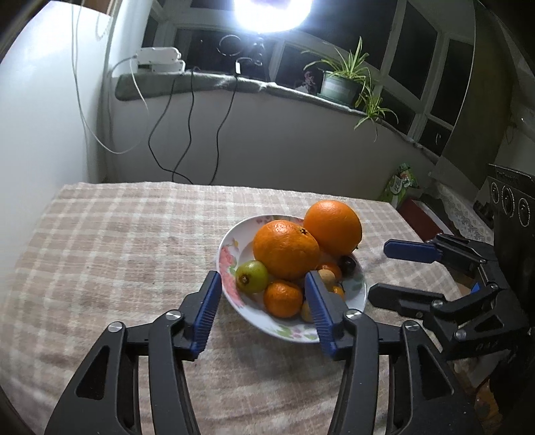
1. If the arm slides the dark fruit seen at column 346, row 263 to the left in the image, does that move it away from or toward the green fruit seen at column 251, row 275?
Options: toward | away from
toward
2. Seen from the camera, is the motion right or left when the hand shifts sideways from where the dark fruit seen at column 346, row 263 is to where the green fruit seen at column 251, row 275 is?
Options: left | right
left
